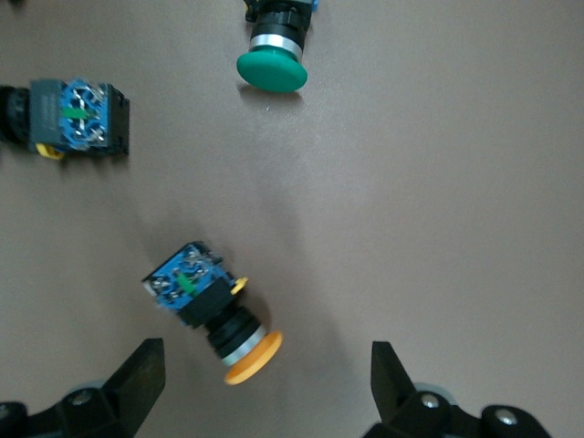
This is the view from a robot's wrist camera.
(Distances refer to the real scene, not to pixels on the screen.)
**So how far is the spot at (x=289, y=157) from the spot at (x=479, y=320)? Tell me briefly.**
16.2 centimeters or so.

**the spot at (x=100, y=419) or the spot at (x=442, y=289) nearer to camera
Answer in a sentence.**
Pretty sure it's the spot at (x=100, y=419).

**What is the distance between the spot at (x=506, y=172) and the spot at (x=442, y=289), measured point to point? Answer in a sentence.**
I get 8.6 centimeters.

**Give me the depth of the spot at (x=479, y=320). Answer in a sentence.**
That's 22.9 centimeters.

